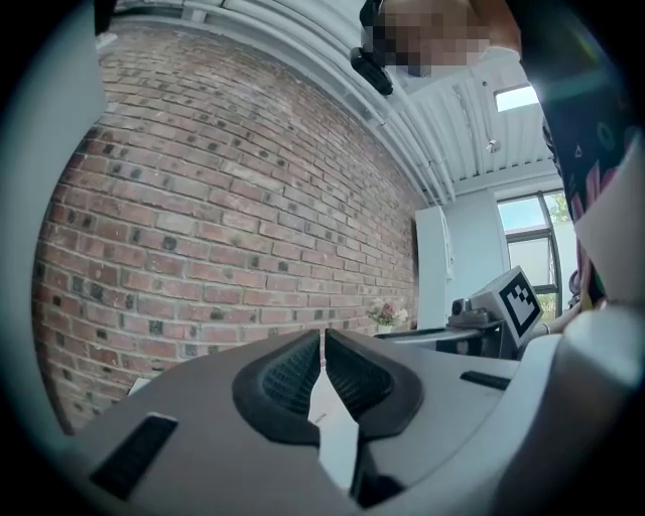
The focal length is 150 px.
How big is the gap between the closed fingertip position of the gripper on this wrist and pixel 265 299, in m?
0.454

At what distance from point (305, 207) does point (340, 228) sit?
0.225 m

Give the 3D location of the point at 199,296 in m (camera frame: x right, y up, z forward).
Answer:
(-0.362, -0.121, 0.371)

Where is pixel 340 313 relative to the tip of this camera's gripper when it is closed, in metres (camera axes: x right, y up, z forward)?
(0.084, -0.236, 0.618)

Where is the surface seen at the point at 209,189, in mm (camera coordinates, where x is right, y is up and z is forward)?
(-369, 217, 411)

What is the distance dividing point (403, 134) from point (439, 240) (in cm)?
117.4

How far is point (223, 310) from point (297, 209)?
479 mm

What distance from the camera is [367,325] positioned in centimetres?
86.9

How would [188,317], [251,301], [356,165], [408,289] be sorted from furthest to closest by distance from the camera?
[408,289]
[356,165]
[251,301]
[188,317]

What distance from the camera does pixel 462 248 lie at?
6.705 feet

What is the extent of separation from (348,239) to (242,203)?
55.3cm

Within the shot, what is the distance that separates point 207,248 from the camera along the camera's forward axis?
1.314ft

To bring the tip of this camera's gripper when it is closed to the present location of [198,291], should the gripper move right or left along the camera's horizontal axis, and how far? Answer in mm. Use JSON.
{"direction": "left", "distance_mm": 372}

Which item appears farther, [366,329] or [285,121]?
[366,329]

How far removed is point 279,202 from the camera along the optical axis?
57.7 centimetres

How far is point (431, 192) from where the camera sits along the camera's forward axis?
2.114m

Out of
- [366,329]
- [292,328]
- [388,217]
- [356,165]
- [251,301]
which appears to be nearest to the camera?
[251,301]

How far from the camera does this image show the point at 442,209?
92.19 inches

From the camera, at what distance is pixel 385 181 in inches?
50.74

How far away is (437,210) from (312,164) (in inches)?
55.91

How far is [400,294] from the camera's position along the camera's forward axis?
1224mm

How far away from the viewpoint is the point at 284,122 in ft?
2.055

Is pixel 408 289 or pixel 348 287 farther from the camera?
pixel 408 289

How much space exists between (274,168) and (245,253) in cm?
37.6

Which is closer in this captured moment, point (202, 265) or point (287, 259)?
point (202, 265)

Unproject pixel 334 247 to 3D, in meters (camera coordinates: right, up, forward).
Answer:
(0.062, 0.043, 0.748)

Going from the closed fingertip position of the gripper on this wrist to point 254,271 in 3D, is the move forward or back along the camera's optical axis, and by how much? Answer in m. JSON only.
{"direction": "forward", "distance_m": 0.380}
